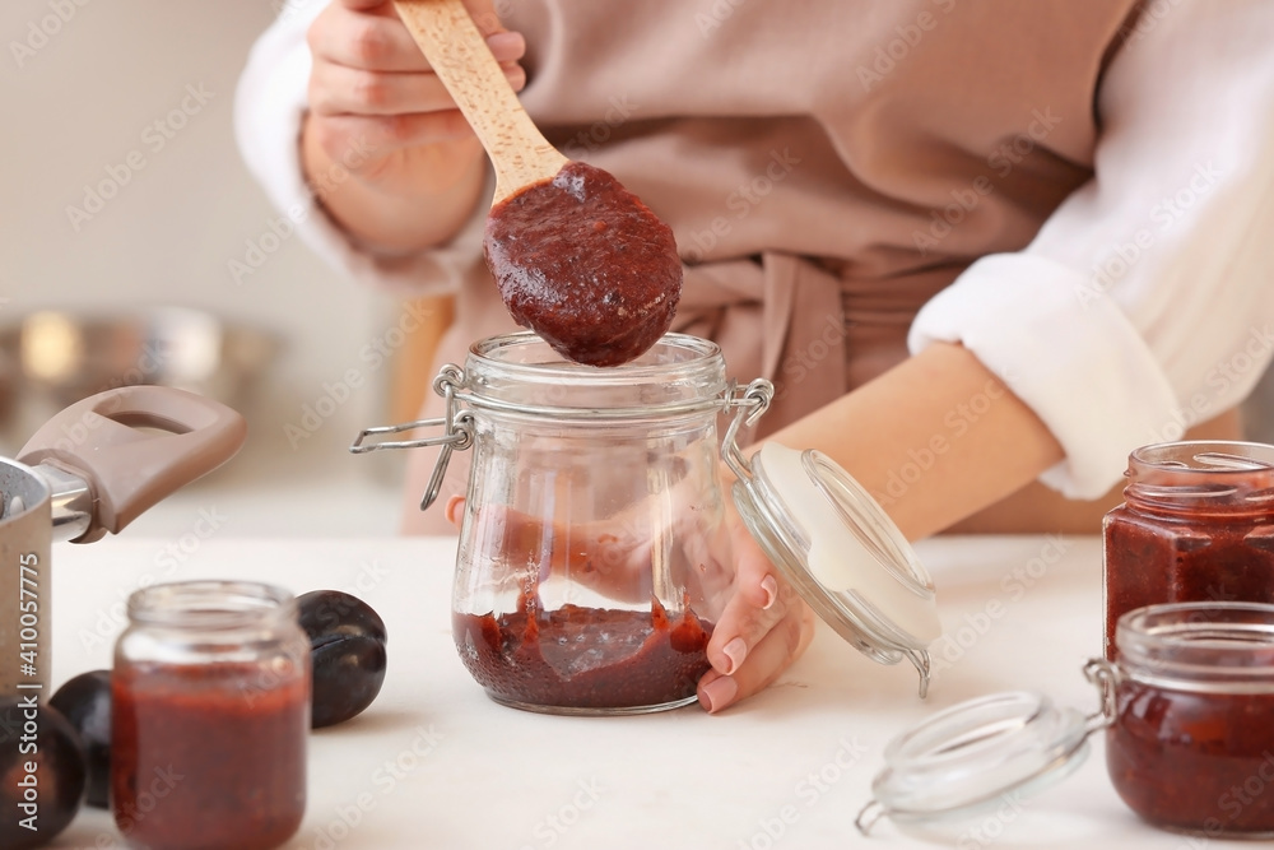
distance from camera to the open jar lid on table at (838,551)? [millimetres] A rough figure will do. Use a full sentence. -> The range from the camera to the open jar lid on table at (838,551) is 706 mm.
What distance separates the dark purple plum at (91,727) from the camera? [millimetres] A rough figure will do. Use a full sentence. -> Measured from the camera, the dark purple plum at (91,727) is 627 mm away.
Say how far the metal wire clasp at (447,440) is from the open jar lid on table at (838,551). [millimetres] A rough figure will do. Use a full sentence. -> The distance separating the metal wire clasp at (447,440) and the open jar lid on table at (838,551) is roughly 150 mm.
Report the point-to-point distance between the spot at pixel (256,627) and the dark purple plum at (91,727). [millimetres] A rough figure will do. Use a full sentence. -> The spot at pixel (256,627) and the dark purple plum at (91,727) sit about 67 mm from each other.
